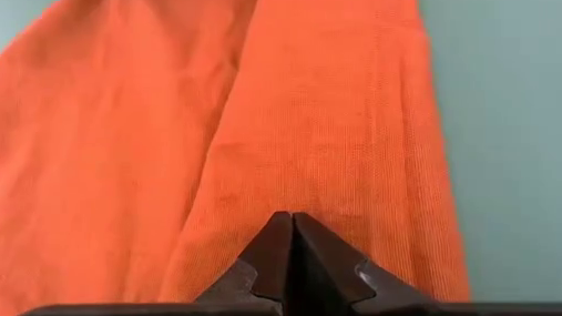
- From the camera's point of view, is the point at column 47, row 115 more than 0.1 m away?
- yes
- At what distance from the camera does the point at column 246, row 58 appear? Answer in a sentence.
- The camera is 0.145 m from the point at column 246, row 58.
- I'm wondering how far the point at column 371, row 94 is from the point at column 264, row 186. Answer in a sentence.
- My estimate is 0.052 m.
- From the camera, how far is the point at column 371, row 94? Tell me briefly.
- Close to 0.134 m.
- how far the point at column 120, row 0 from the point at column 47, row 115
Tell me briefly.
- Roughly 0.068 m.
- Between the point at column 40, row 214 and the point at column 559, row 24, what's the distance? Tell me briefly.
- Around 0.210 m, point to point.
